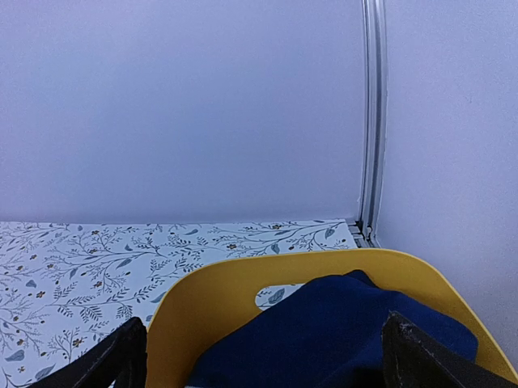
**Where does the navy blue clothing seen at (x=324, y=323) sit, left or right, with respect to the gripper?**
right

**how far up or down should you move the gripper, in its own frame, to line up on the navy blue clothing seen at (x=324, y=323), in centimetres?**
down 6.7 cm

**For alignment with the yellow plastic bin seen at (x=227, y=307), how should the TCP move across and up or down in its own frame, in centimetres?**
left 2.9 cm and down 9.1 cm

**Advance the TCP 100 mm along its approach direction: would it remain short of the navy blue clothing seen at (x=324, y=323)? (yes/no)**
no

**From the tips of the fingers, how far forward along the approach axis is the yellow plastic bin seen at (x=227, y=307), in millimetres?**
92 mm

